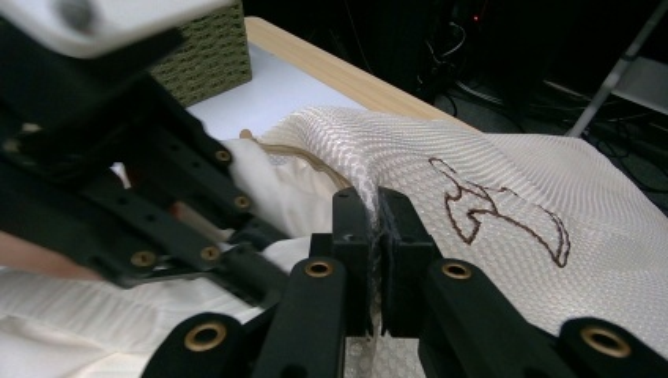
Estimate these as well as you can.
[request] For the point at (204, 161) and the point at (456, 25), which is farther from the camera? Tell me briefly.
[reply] The point at (456, 25) is the farther one.
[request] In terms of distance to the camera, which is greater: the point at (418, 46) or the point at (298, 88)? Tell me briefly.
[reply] The point at (418, 46) is deeper.
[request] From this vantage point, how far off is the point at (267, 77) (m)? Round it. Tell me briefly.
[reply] Maybe 0.48 meters.
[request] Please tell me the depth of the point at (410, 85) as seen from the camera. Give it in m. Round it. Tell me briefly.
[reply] I'd estimate 1.48 meters.
